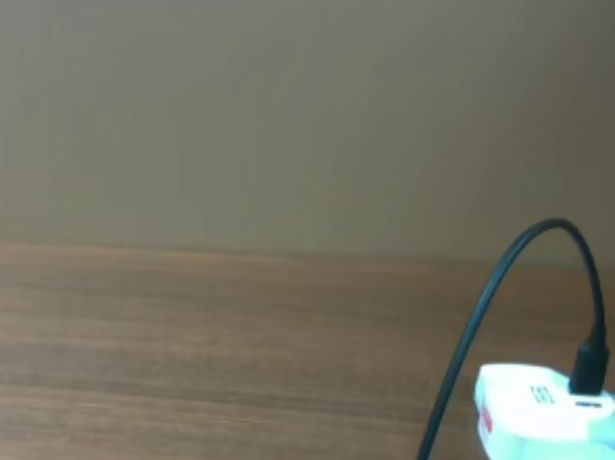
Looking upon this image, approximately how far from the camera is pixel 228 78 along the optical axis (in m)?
0.586

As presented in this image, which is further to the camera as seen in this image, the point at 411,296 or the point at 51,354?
the point at 411,296

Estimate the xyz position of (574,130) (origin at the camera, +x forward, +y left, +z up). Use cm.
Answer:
(61.1, -22.3, 8.3)

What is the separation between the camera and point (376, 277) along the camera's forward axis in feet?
1.986

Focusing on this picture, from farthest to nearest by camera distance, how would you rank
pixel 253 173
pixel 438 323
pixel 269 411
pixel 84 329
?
pixel 253 173
pixel 438 323
pixel 84 329
pixel 269 411

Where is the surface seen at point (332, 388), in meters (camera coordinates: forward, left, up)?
(0.446, -0.015, -0.105)

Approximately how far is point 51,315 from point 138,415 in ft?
0.496

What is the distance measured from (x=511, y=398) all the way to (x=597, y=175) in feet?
1.114

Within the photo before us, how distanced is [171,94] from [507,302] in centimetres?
33.5

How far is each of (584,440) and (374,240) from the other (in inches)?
13.05

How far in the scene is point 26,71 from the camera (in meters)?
0.578

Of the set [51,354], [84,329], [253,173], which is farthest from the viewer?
[253,173]

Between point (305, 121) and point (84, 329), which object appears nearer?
point (84, 329)

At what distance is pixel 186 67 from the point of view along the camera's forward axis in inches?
22.85

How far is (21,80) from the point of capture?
58.1cm

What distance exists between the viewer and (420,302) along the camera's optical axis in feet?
1.864

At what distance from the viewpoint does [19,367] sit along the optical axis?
17.24 inches

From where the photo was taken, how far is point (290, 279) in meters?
0.595

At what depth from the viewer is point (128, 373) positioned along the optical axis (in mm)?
443

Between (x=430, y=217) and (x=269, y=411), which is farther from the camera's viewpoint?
(x=430, y=217)

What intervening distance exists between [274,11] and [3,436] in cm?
38.7

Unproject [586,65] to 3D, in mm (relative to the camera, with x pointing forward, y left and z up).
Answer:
(590, -224, 133)

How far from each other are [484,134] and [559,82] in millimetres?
70
